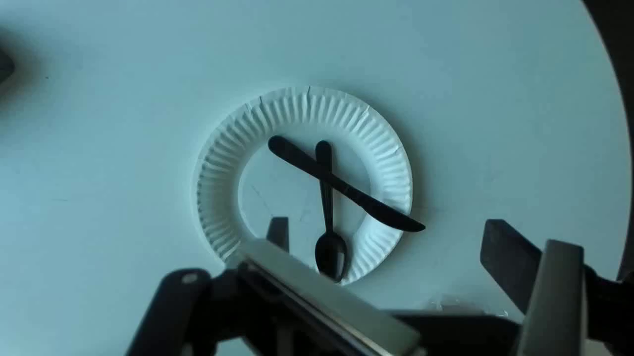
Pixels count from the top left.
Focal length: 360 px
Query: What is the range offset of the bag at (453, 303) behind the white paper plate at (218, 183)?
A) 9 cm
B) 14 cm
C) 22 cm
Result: A)
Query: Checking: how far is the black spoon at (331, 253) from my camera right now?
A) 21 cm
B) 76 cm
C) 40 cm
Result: C)
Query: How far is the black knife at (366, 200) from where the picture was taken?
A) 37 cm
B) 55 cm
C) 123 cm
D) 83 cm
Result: A)
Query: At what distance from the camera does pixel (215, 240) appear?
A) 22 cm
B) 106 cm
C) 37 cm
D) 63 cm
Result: C)
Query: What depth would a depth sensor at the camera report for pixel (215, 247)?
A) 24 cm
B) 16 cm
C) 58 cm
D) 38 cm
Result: D)
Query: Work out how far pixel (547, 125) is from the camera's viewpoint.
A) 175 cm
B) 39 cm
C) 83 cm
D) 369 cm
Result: B)
